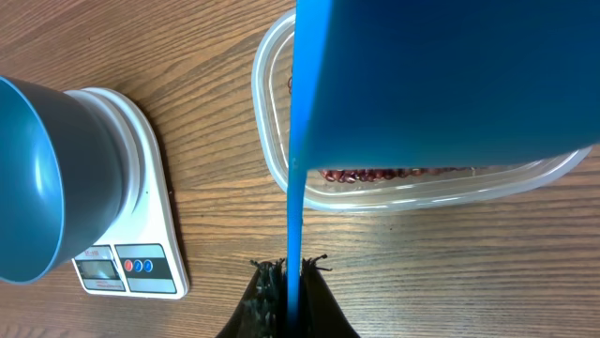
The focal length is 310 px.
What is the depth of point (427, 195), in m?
0.15
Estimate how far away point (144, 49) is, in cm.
29.5
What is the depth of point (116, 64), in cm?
31.1
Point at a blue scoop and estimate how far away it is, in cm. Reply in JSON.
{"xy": [442, 84], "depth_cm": 16.3}
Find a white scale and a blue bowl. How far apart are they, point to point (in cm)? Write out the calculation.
White scale: at (129, 267), depth ≈ 31.5 cm
Blue bowl: at (61, 175), depth ≈ 20.4 cm
Difference across the image ≈ 10.0 cm
Depth difference = 31.5 - 20.4 = 11.1 cm
Distance = √(difference across the image² + depth difference²) = √(10.0² + 11.1²) = 14.9 cm
